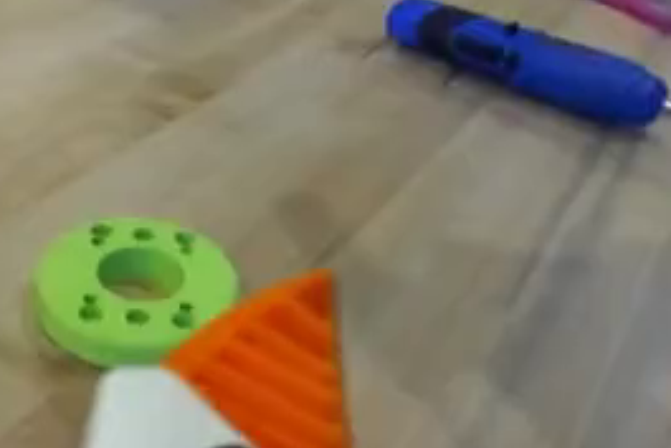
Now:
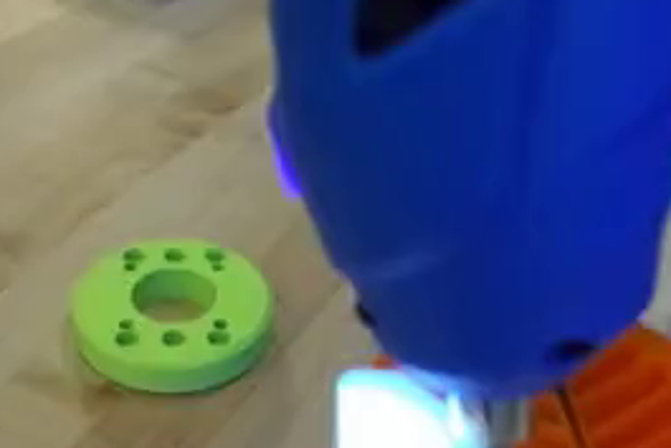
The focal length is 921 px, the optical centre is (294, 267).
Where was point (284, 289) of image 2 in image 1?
[251, 278]
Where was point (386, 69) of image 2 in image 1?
moved
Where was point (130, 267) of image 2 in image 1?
[97, 241]
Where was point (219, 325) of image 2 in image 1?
[184, 307]
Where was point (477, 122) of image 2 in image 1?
moved
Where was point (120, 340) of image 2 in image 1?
[83, 314]
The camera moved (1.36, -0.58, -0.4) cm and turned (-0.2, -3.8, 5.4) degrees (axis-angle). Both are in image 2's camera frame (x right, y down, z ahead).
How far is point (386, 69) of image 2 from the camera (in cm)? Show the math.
Same point in image 1: it moved, so can't triangulate
Depth ≈ 7.1 cm
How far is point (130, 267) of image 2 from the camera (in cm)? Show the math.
Same point in image 1: (97, 241)
Lens distortion: small
Without the rotation = (97, 241) rotated by (0.2, 3.8, -5.4) degrees = (158, 254)
Parallax in x = 158 − 130 = 28 px
Pixels from centre = 158 − 294 = -136 px
Depth = (focal length × move right − pixels from centre × move ahead) ÷ parallax = (921 × 1.36 − (-136) × (-0.4)) ÷ 28 = (1252.56 − 54.4) ÷ 28 = 1198.16 ÷ 28 = 42.8 cm
